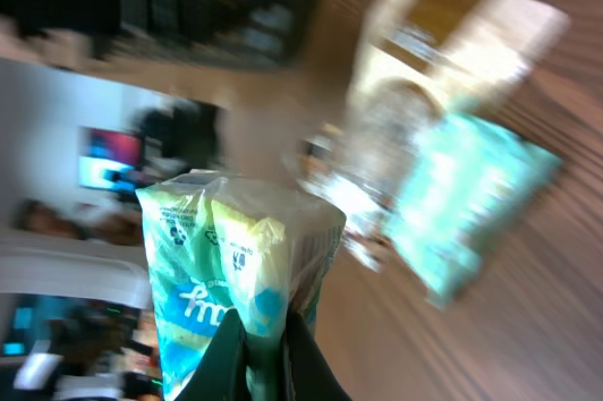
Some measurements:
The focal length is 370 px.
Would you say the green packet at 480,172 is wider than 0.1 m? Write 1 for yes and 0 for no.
0
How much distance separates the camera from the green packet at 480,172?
0.208 m
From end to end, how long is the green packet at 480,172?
0.107 m
